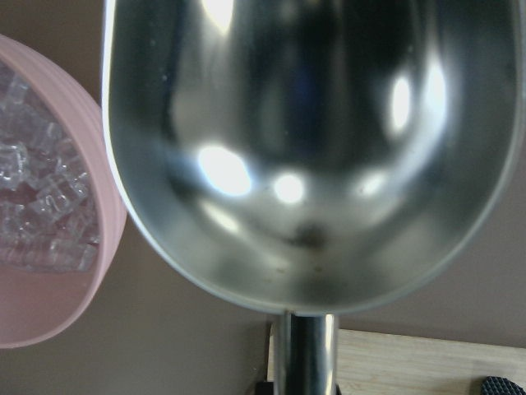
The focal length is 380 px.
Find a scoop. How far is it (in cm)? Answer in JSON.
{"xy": [311, 152], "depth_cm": 13.5}
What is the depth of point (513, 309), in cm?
29.6
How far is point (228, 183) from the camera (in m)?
0.129
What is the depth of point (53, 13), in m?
0.263
